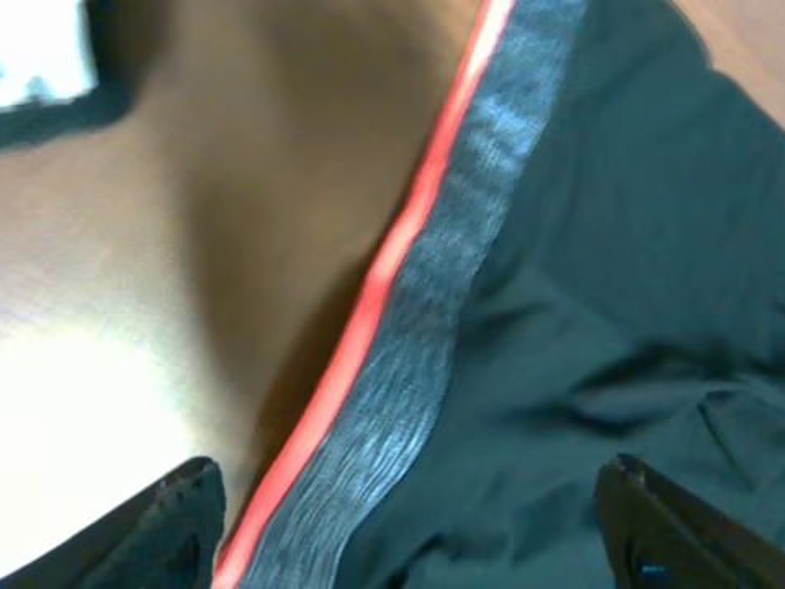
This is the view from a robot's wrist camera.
How big is the gap between the gripper tips and the white cloth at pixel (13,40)? Answer in metres. Format: JSON
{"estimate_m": 0.121}

